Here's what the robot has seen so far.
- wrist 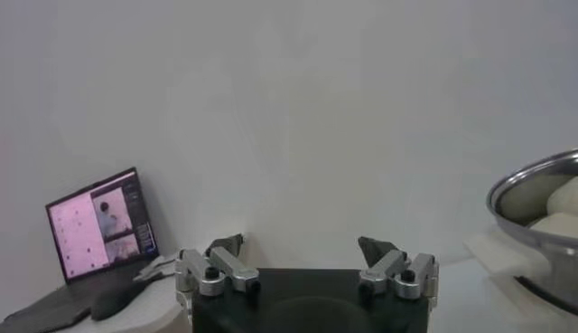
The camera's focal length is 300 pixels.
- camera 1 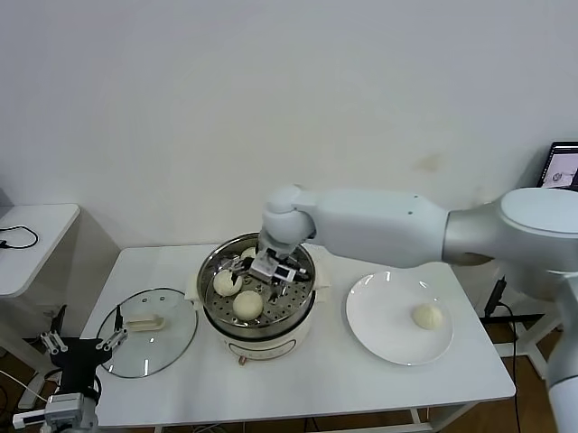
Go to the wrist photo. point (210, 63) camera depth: 719 mm.
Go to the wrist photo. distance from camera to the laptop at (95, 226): 836 mm.
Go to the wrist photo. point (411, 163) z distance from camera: 642 mm.
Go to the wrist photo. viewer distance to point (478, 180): 615 mm.
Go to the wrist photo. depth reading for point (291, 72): 676 mm.
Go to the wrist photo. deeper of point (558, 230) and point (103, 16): Point (103, 16).
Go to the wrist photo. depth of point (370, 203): 675 mm.
